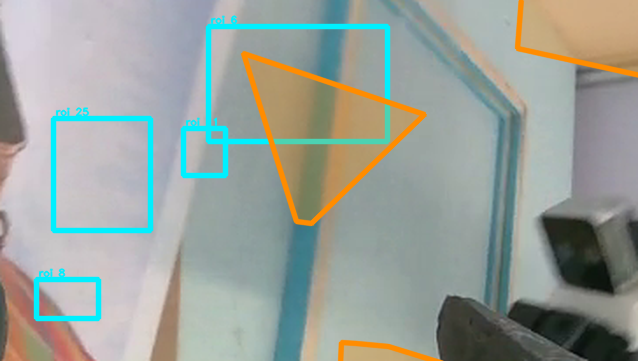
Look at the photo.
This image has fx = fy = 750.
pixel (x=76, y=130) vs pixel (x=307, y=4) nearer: Pixel (x=76, y=130).
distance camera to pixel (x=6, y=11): 0.323 meters.
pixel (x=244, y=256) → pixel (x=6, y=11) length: 0.200 meters.
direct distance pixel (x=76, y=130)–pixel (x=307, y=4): 0.225 meters.
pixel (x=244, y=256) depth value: 0.452 meters.
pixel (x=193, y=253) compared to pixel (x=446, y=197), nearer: Pixel (x=193, y=253).
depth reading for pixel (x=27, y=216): 0.324 meters.
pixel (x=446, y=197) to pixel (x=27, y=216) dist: 0.435 meters.
